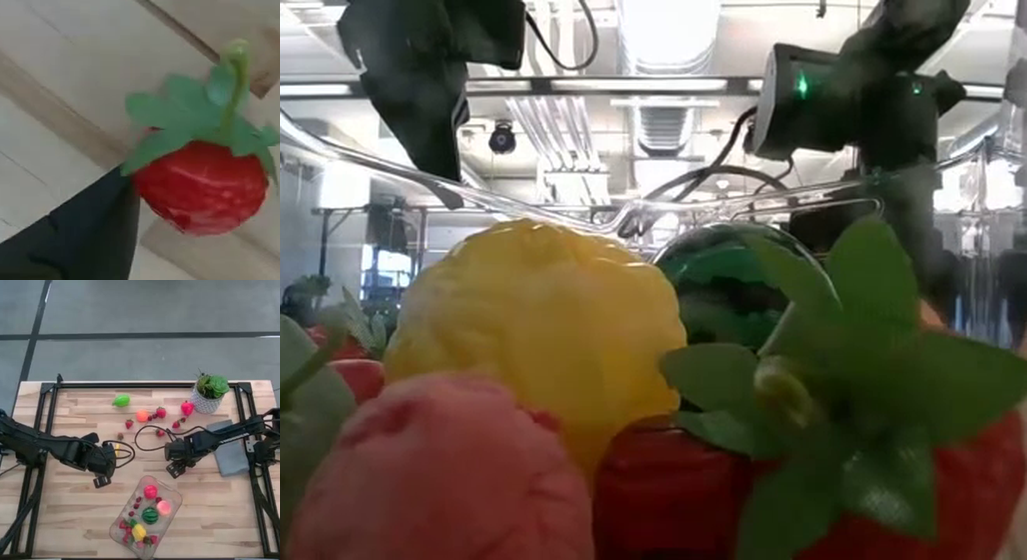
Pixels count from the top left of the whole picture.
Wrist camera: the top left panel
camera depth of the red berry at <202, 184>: 9.5 centimetres
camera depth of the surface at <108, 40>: 10.5 centimetres
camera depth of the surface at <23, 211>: 13.2 centimetres
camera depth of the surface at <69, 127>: 11.7 centimetres
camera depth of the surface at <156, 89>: 10.7 centimetres
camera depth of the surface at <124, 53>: 10.6 centimetres
